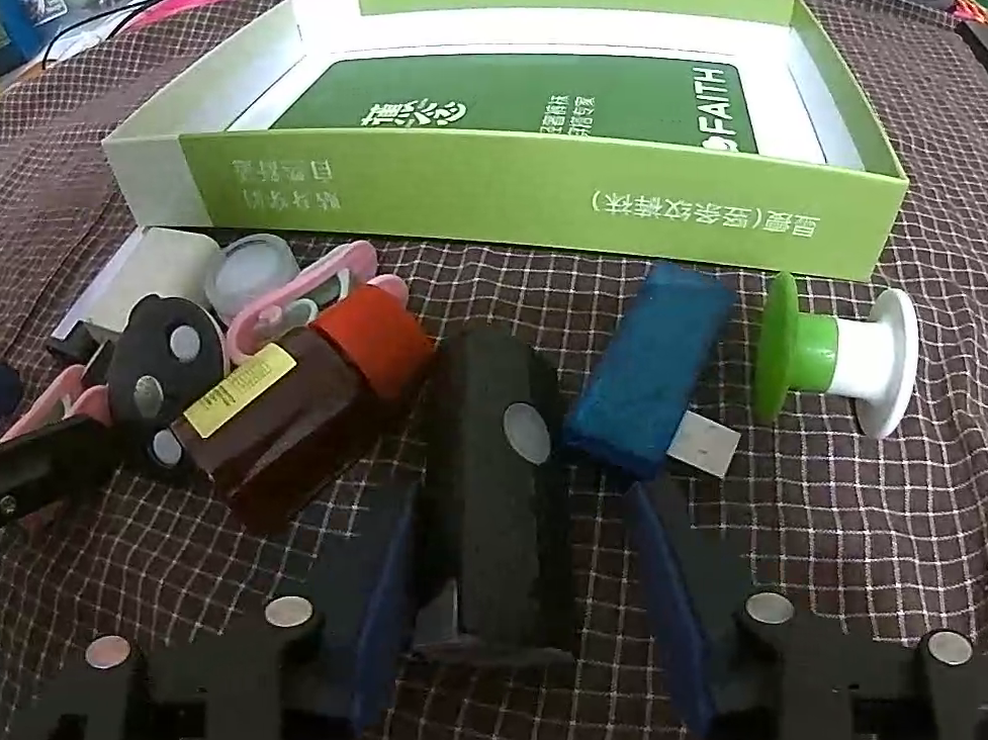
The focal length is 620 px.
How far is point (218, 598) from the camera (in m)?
0.11
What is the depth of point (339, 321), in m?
0.13
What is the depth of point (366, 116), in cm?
22.3
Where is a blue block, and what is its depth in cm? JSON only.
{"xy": [628, 411], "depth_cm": 12.4}
